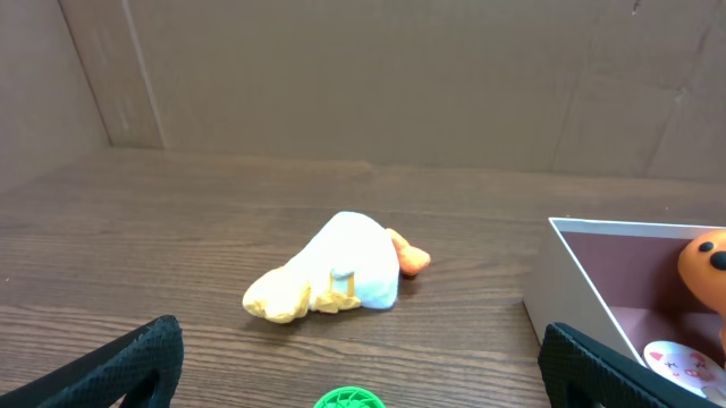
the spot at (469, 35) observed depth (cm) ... 50.8
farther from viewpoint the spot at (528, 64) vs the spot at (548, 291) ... spot at (528, 64)
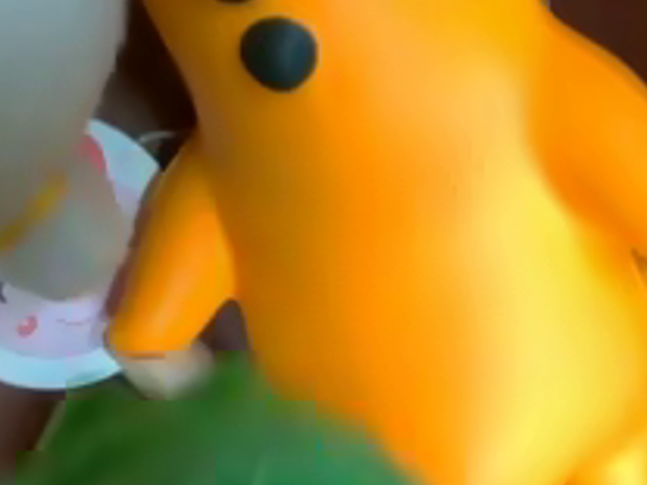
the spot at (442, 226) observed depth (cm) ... 14.1
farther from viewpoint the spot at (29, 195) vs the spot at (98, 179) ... spot at (98, 179)
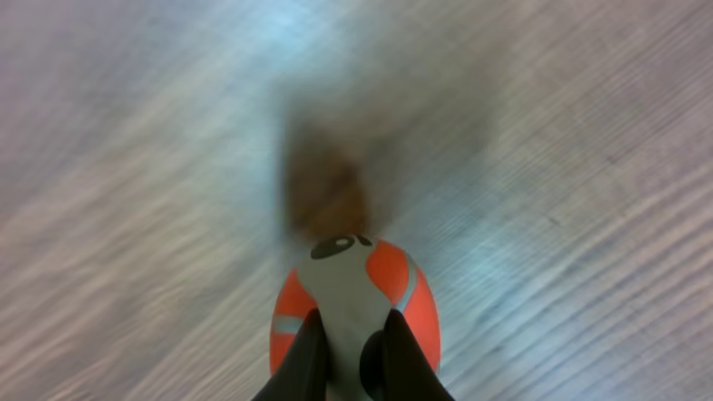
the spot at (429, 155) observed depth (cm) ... 14.5
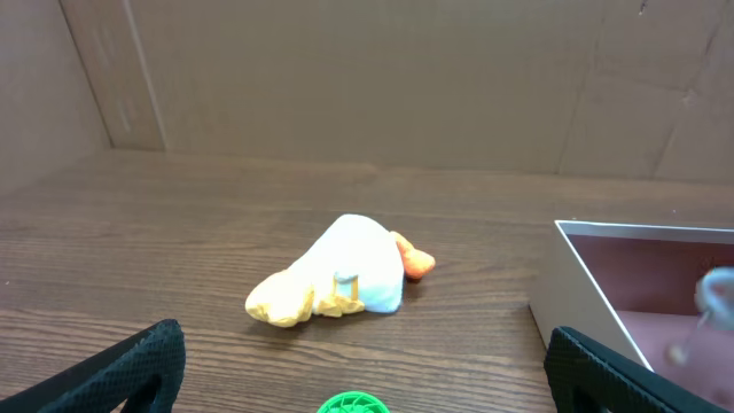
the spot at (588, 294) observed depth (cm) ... 23.8
